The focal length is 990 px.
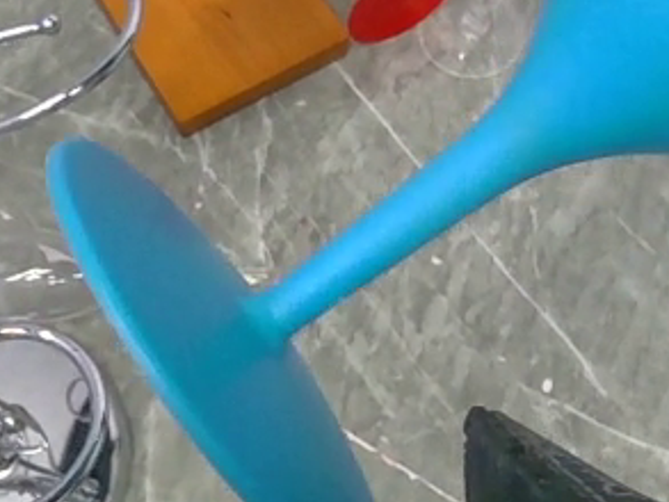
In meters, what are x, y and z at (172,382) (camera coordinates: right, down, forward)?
(-0.018, 0.014, 0.106)

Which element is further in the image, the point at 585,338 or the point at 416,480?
the point at 585,338

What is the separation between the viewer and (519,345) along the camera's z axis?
573 millimetres

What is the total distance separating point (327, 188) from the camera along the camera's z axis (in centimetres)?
60.4

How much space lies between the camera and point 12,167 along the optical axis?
0.596 meters

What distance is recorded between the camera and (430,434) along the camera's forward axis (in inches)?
21.62

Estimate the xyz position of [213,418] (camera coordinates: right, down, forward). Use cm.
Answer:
(-1.4, 1.9, 10.9)

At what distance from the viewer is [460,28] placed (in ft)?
2.143

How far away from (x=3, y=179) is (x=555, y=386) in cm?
34.9

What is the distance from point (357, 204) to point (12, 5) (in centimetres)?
26.5

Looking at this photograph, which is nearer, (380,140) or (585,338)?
(585,338)

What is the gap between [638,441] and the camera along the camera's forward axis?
55.5 cm

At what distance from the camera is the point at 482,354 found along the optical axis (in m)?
0.569

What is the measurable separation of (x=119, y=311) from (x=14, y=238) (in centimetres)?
49.9

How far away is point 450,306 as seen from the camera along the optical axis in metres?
0.579

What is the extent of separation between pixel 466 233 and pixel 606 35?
1.556 ft

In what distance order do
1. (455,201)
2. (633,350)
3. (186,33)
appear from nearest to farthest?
(455,201) < (633,350) < (186,33)

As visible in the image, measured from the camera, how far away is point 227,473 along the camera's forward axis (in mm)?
107

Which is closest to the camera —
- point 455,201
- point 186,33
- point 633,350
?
point 455,201

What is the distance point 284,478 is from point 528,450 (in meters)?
0.031

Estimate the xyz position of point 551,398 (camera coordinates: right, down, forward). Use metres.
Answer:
(0.119, 0.083, 0.562)

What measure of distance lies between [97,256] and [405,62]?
0.546 meters

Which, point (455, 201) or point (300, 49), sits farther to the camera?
point (300, 49)
